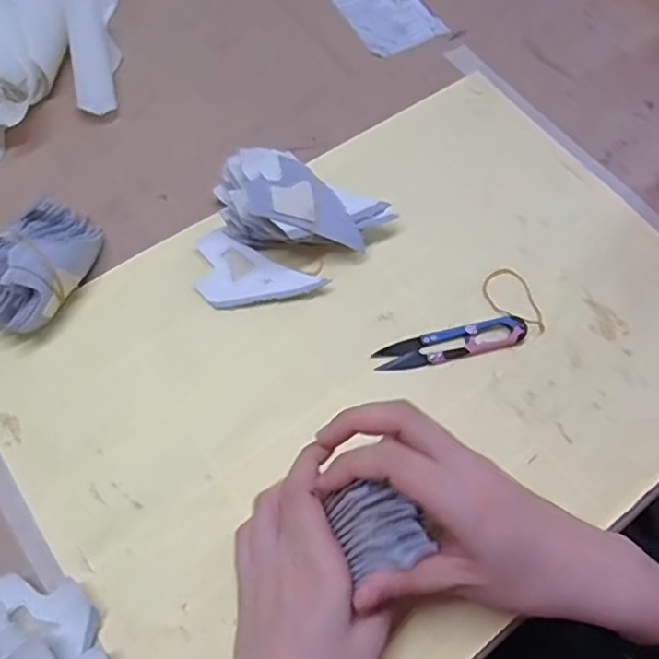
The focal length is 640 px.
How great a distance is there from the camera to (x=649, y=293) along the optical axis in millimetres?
438

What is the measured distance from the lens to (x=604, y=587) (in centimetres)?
30.8

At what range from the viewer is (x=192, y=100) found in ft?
1.574

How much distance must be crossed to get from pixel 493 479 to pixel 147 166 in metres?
0.319

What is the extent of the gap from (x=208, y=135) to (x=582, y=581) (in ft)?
1.227

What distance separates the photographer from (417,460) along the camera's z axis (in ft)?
0.999

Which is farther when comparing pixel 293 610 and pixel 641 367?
pixel 641 367

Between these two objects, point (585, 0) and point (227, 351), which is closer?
point (227, 351)

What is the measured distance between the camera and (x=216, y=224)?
43.3 centimetres

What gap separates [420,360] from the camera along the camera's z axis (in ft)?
1.327

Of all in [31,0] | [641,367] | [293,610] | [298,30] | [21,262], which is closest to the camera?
[293,610]

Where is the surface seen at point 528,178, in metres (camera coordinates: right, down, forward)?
(0.149, -0.113, 0.473)

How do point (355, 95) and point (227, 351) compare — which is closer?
point (227, 351)

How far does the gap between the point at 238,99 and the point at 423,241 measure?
0.178 meters

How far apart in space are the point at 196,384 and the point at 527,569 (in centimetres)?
21.1

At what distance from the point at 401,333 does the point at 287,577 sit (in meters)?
0.170

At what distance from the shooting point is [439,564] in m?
0.308

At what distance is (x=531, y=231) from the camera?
0.452m

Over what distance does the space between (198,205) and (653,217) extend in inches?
12.93

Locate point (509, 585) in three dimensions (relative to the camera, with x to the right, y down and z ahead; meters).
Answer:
(0.086, 0.122, 0.306)

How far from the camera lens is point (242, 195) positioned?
394 mm

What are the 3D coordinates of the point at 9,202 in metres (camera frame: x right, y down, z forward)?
(-0.218, -0.087, 0.434)

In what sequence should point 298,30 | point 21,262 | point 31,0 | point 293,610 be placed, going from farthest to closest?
point 298,30
point 31,0
point 21,262
point 293,610
